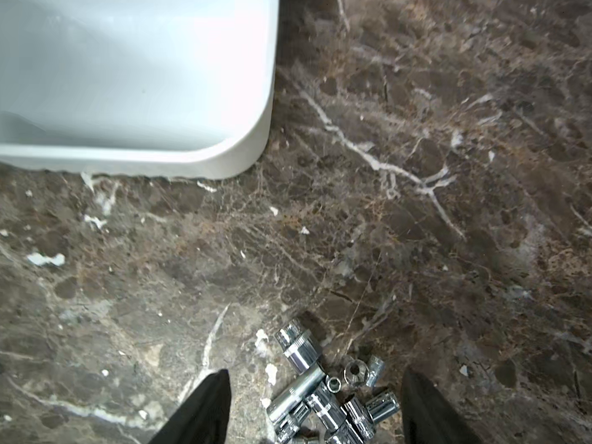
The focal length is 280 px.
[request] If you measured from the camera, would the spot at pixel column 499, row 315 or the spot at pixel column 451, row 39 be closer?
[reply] The spot at pixel column 499, row 315.
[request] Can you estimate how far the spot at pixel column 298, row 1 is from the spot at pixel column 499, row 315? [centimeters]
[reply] 30.3 centimetres.
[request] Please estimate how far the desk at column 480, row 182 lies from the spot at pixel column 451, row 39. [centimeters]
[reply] 12.7 centimetres.
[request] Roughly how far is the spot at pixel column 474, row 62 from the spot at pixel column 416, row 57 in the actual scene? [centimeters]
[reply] 5.2 centimetres.
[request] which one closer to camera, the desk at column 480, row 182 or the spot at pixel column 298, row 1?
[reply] The desk at column 480, row 182.
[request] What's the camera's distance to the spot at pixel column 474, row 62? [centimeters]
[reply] 24.3 centimetres.
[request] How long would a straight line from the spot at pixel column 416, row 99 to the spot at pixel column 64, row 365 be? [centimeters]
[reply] 33.8 centimetres.
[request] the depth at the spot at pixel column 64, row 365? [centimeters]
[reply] 21.8 centimetres.
